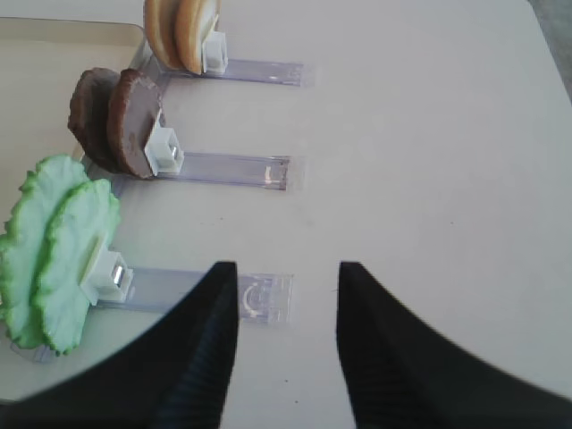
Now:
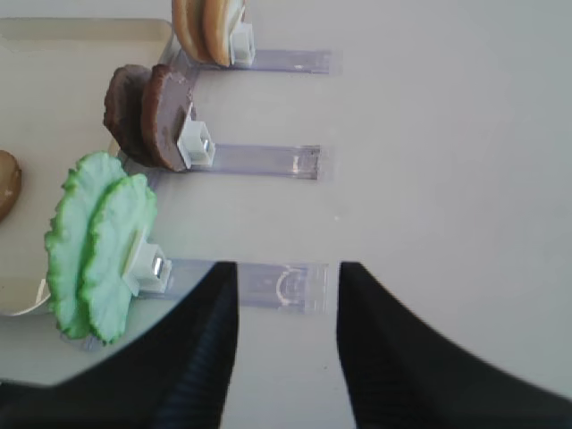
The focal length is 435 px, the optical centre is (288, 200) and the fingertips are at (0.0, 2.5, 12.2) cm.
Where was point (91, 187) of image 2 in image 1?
[50, 190]
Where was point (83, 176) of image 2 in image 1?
[43, 179]
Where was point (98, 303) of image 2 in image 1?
[53, 311]
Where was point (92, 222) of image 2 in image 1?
[50, 226]
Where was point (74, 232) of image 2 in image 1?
[30, 236]
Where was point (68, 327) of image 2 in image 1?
[19, 336]
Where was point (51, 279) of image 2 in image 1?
[3, 284]
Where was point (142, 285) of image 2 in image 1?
[101, 294]
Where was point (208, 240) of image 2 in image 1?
[173, 249]
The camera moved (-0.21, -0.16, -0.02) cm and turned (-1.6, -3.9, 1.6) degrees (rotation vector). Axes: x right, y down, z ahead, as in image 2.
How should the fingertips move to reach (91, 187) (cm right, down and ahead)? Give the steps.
In image 1: (50, 190)
Lens distortion: small
Without the rotation = (50, 190) rotated by (1.6, 3.9, -1.6) degrees = (87, 184)
Shift in x = 87 - 91 = -4 px, too small to triangulate
Depth ≈ 26.3 cm
Right of the camera = (x - centre x) × depth / focal length = (91 - 288) × 26.3 / 435 = -11.9 cm
Down from the camera = (y - centre y) × depth / focal length = (187 - 200) × 26.3 / 435 = -0.8 cm
Offset = (right, down, depth) - fingertips = (-11.9, -0.8, 26.3) - (0.0, 2.5, 12.2) = (-11.9, -3.3, 14.1) cm
Between the fingers? no
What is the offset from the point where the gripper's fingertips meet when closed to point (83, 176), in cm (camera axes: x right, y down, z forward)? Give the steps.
In image 1: (43, 179)
Lens distortion: small
Without the rotation = (43, 179) rotated by (1.6, 3.9, -1.6) degrees = (80, 174)
Shift in x = 80 - 83 = -3 px, too small to triangulate
Depth ≈ 25.6 cm
Right of the camera = (x - centre x) × depth / focal length = (83 - 288) × 25.6 / 435 = -12.1 cm
Down from the camera = (y - centre y) × depth / focal length = (176 - 200) × 25.6 / 435 = -1.4 cm
Offset = (right, down, depth) - fingertips = (-12.1, -1.4, 25.6) - (0.0, 2.5, 12.2) = (-12.1, -3.9, 13.4) cm
Between the fingers? no
